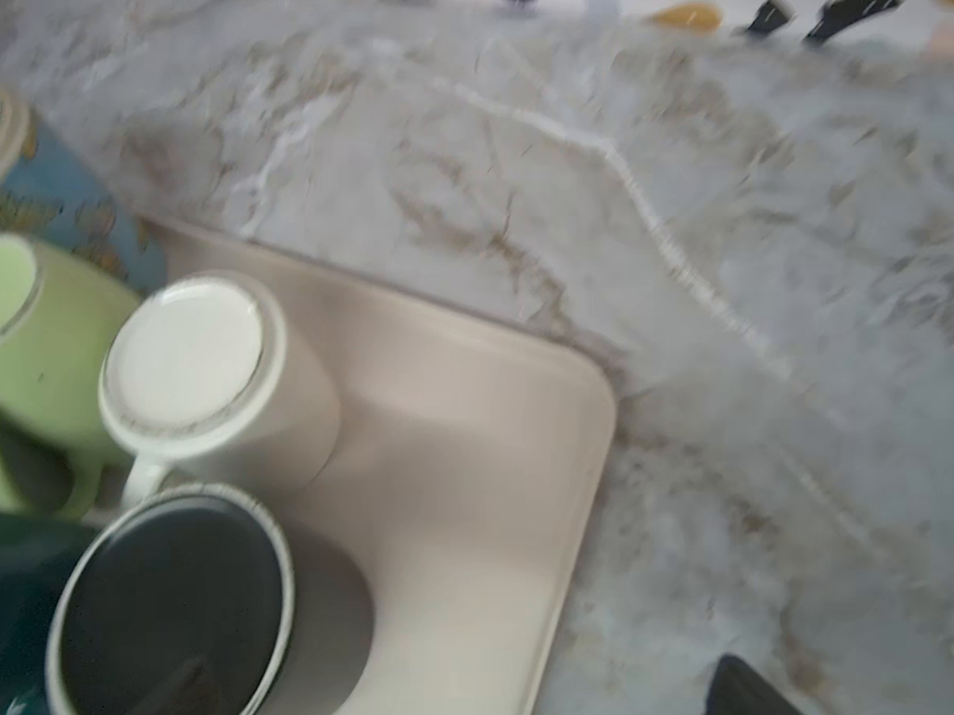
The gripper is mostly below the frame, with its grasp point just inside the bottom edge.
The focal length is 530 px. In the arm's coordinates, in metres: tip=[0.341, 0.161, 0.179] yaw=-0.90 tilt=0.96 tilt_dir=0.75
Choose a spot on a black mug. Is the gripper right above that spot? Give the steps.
Black mug: pixel (174, 586)
Spot straight below the gripper: (507, 692)
Error right in the picture ≈ -0.102 m
Error up in the picture ≈ 0.026 m
Picture right, in the arm's axes = (cos(yaw), sin(yaw)) = (cos(-0.90), sin(-0.90)) = (0.622, -0.783)
Picture up, in the arm's axes = (-sin(yaw), cos(yaw)) = (0.783, 0.622)
Move = error right × picture right + error up × picture up = -0.102 × (0.622, -0.783) + 0.026 × (0.783, 0.622) = (-0.043, 0.096) m
Goal = tip + move = (0.341, 0.161) + (-0.043, 0.096) = (0.298, 0.257) m
Length of the move = √((-0.043)² + 0.096²) = 0.105 m
Lined up (within 0.02 m)? 0.105 ≥ 0.02, so no
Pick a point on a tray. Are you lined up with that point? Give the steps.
Tray: pixel (456, 421)
Spot straight below the gripper: (507, 692)
Error right in the picture ≈ -0.023 m
Error up in the picture ≈ 0.118 m
Picture right, in the arm's axes = (cos(yaw), sin(yaw)) = (cos(-0.90), sin(-0.90)) = (0.622, -0.783)
Picture up, in the arm's axes = (-sin(yaw), cos(yaw)) = (0.783, 0.622)
Move = error right × picture right + error up × picture up = -0.023 × (0.622, -0.783) + 0.118 × (0.783, 0.622) = (0.078, 0.091) m
Goal = tip + move = (0.341, 0.161) + (0.078, 0.091) = (0.419, 0.252) m
Length of the move = √(0.078² + 0.091²) = 0.120 m
Lined up (within 0.02 m)? 0.120 ≥ 0.02, so no
